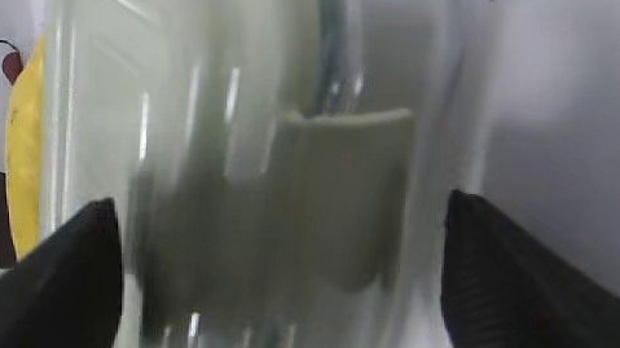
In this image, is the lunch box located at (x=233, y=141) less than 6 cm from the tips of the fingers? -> Yes
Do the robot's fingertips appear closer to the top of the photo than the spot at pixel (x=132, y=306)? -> Yes
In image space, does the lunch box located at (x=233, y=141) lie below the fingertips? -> No
